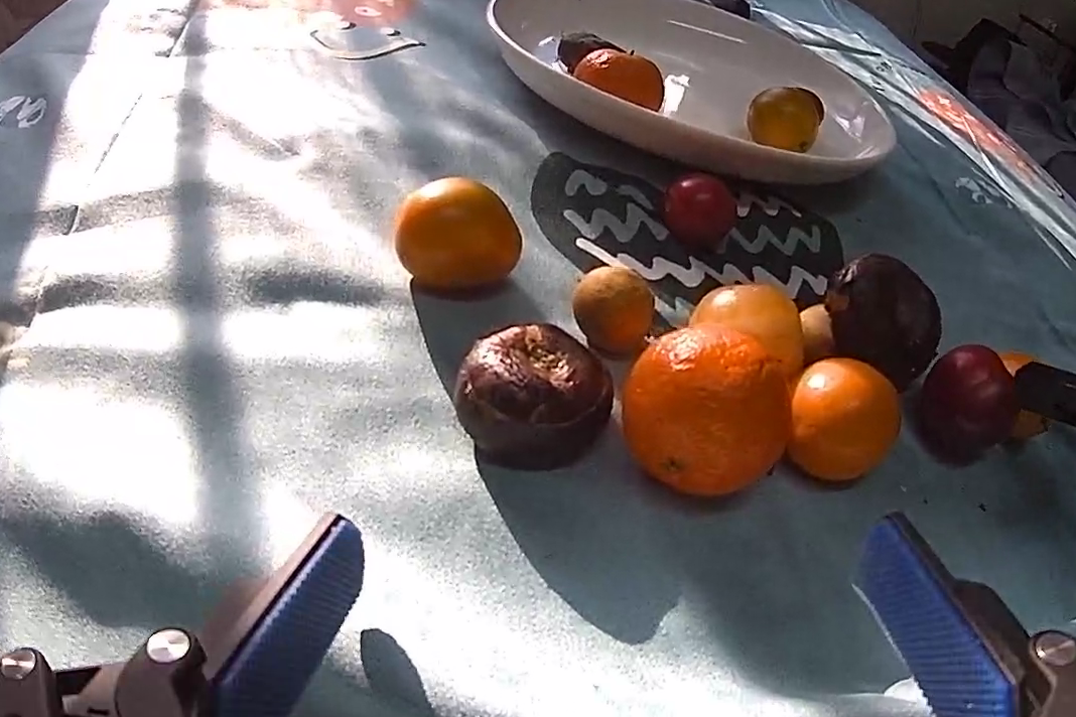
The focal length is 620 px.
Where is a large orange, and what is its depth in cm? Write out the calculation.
Position in the image: (708, 395)
Opposite edges: (705, 326), (705, 495)
Apparent size = 495 - 326 = 169 px
True size ≈ 4.4 cm
Depth = focal length × true size / apparent size = 620 × 4.4 / 169 = 16.1 cm
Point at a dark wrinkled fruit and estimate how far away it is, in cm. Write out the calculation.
Position in the image: (535, 399)
Opposite edges: (454, 396), (613, 396)
Apparent size = 613 - 454 = 159 px
True size ≈ 4.2 cm
Depth = focal length × true size / apparent size = 620 × 4.2 / 159 = 16.4 cm
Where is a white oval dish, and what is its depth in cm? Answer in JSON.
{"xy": [719, 58], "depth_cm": 42.1}
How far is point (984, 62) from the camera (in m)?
1.043
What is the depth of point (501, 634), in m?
0.130
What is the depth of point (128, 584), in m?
0.106
